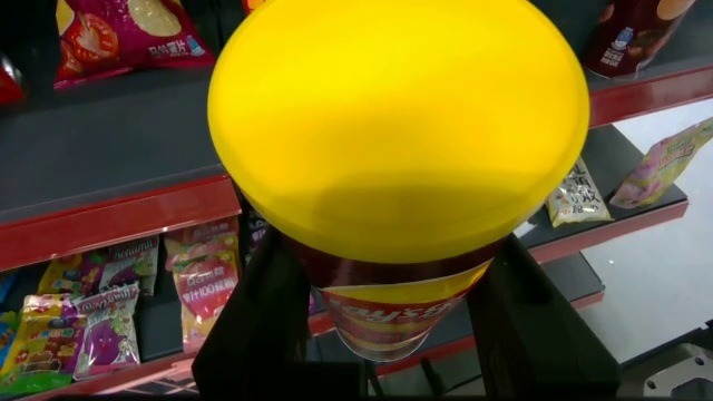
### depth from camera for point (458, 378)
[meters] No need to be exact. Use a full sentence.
The distance between the lens and point (458, 378) is 0.98 m.

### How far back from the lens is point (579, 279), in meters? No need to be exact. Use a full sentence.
The camera is separated from point (579, 279) by 1.10 m.

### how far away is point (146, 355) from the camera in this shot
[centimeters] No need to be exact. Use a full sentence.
Point (146, 355) has a depth from the camera of 62 cm.

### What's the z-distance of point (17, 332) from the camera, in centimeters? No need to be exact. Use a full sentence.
In this image, the depth of point (17, 332) is roughly 64 cm.

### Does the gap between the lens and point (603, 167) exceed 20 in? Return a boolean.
True

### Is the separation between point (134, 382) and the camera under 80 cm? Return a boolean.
True

